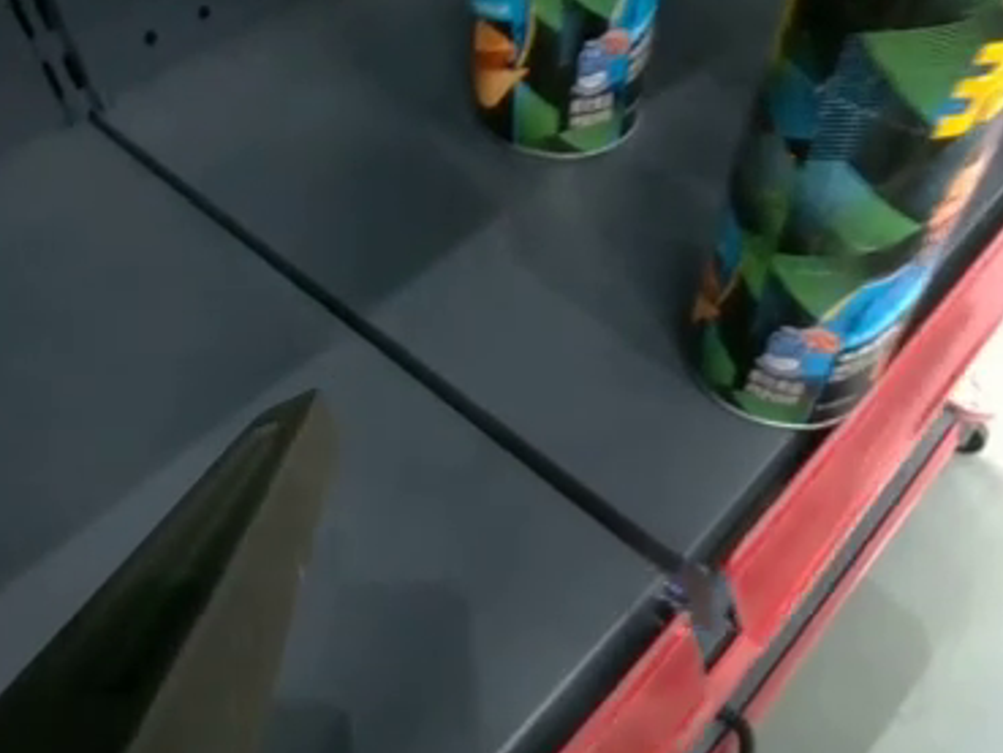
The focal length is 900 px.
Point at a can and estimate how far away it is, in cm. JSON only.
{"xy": [566, 14], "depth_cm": 30.4}
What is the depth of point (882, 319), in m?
0.26
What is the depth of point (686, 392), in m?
0.29
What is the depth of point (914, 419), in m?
0.33
